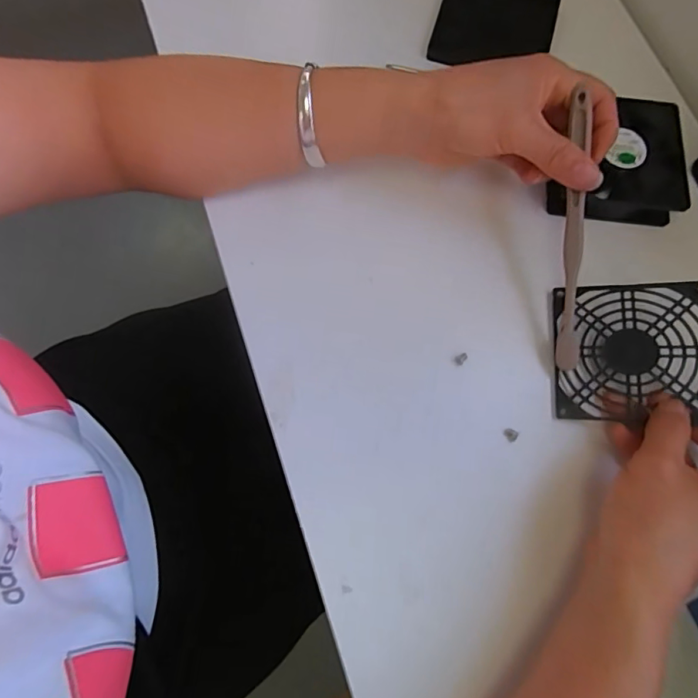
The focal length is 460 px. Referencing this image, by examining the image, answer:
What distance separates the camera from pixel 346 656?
0.26 metres

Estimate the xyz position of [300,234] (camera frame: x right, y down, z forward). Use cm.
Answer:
(-3.5, -8.4, 33.2)

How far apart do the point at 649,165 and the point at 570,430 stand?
0.20 metres

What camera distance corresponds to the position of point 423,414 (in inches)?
11.98

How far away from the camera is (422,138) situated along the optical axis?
0.29m

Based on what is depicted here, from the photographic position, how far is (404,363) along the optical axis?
312mm

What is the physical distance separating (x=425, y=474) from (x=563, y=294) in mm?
158

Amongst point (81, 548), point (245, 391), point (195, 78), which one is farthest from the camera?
point (245, 391)

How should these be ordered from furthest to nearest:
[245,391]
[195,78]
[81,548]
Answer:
[245,391]
[195,78]
[81,548]

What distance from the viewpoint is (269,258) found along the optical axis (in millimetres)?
327

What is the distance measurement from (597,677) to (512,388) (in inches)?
6.15

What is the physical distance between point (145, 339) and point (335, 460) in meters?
0.35

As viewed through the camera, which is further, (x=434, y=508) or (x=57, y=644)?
(x=434, y=508)

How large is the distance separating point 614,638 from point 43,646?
0.867 feet

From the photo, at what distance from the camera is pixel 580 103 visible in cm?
27.6

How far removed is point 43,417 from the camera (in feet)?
0.85

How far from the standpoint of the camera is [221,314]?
22.41 inches

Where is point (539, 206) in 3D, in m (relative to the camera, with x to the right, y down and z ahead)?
(0.144, -0.108, 0.343)

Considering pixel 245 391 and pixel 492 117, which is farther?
pixel 245 391

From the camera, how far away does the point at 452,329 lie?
0.32 m

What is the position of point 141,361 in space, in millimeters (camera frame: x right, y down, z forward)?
(-239, 14, 524)

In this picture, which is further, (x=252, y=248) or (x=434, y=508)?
(x=252, y=248)

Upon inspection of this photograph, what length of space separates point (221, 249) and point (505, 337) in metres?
0.21
